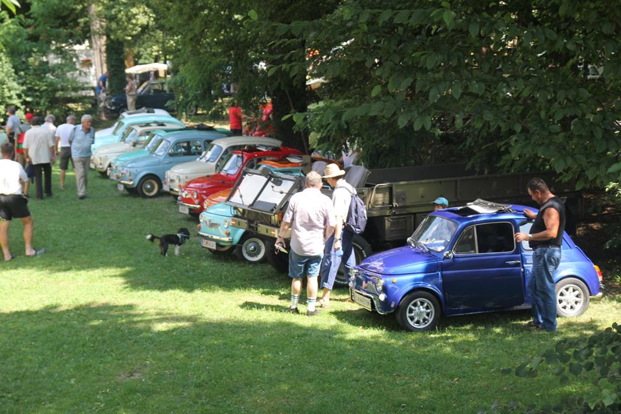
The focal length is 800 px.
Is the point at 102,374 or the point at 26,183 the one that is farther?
the point at 26,183

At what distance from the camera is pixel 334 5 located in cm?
1670

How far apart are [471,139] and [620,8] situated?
9.17m

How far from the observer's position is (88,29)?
142 feet

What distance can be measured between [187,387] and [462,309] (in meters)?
3.66

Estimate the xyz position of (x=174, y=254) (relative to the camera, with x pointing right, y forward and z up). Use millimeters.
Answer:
(-2356, 13968, -818)

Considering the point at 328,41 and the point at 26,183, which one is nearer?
the point at 328,41

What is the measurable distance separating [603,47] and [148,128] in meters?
19.6

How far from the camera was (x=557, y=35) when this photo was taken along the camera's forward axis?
6.04 m

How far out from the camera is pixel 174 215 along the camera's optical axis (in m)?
17.9

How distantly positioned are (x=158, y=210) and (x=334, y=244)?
9.00 m

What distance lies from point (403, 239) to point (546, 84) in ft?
20.3

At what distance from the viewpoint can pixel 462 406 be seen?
7232mm

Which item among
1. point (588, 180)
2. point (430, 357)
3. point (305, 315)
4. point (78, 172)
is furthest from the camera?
point (78, 172)

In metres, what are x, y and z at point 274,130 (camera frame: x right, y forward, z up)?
(-0.93, 21.00, 1.99)

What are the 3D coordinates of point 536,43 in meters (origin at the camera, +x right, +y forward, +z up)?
(1.77, 6.30, 1.29)

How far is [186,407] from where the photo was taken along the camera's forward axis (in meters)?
7.26

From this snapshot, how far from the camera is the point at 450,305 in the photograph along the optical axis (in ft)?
31.7

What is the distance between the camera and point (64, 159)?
68.6 feet

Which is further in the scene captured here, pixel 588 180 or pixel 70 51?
pixel 70 51

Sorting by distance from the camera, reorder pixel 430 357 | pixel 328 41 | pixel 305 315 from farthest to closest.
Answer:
pixel 305 315
pixel 430 357
pixel 328 41

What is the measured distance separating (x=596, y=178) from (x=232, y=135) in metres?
17.0

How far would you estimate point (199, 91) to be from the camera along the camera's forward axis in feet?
83.4
